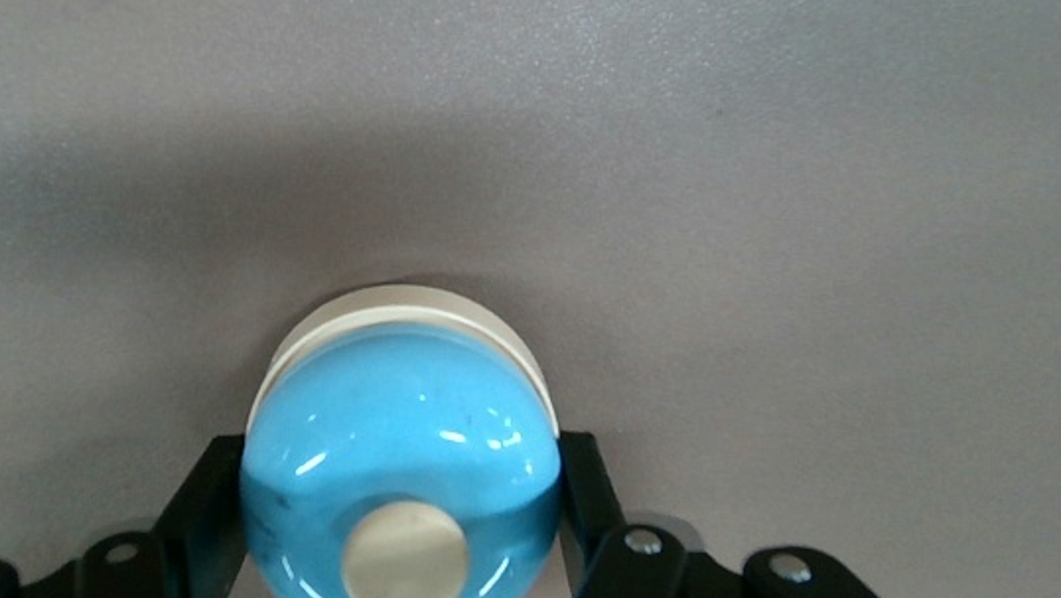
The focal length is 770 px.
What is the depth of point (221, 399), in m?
0.16
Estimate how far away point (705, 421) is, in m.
0.17
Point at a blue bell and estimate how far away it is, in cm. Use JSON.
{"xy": [401, 492], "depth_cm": 11.8}
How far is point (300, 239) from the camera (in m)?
0.16
